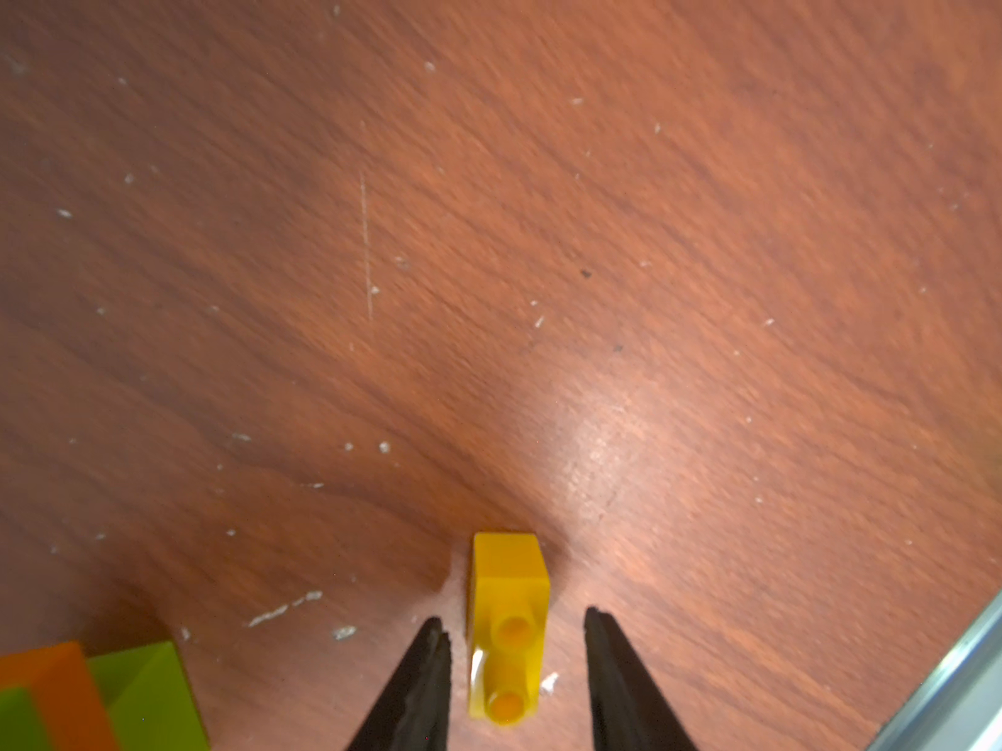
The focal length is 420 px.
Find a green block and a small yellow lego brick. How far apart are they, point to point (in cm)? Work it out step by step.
Green block: pixel (139, 677), depth ≈ 9.0 cm
Small yellow lego brick: pixel (508, 595), depth ≈ 8.6 cm
Gap across the image ≈ 8.1 cm
Depth gap = 9.0 − 8.6 = 0.4 cm
Distance = √(gap across the image² + depth gap²) = √(8.1² + 0.4²) = 8.1 cm
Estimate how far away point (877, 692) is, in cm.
13.4
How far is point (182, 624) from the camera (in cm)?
10.1
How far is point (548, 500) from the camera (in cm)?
10.6
